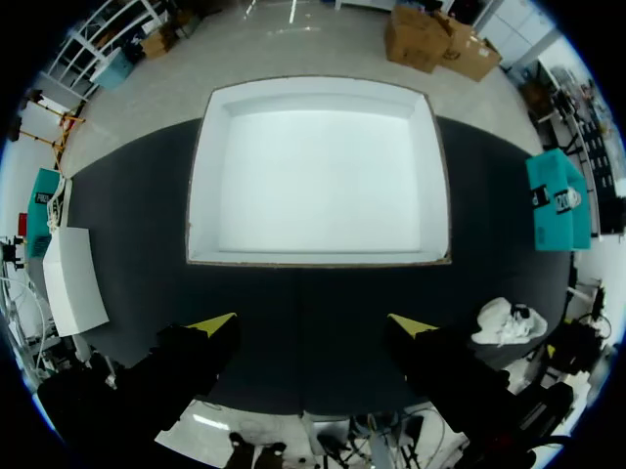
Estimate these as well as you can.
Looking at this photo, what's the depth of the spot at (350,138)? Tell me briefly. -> Somewhere near 348 millimeters.
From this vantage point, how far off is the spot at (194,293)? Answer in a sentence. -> The spot at (194,293) sits about 352 millimeters away.
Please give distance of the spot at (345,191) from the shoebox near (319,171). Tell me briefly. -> Looks like 59 millimeters.
